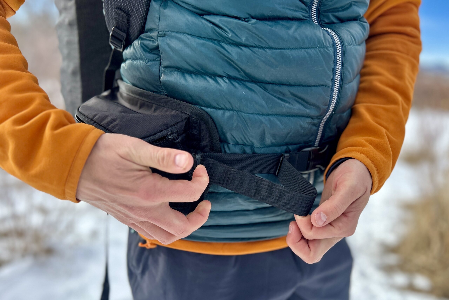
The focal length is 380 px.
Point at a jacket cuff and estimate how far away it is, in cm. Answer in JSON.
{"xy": [80, 163], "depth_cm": 43.9}
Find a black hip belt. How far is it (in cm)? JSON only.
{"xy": [204, 147], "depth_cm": 55.4}
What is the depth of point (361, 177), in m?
0.56
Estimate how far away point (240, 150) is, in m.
0.58
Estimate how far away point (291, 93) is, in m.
0.56
